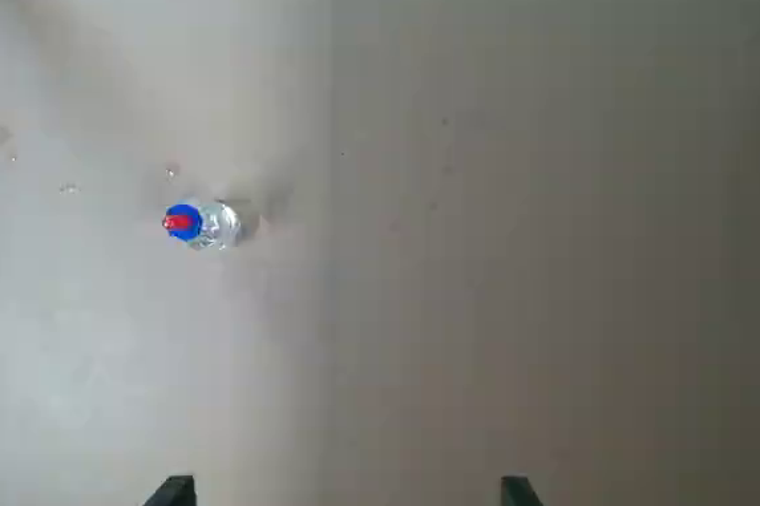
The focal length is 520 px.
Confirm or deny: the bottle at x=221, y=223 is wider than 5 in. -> no
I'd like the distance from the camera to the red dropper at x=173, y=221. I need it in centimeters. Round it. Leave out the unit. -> 50
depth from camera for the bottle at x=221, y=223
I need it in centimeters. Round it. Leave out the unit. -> 55
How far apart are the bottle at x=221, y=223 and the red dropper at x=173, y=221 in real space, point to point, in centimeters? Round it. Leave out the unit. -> 6
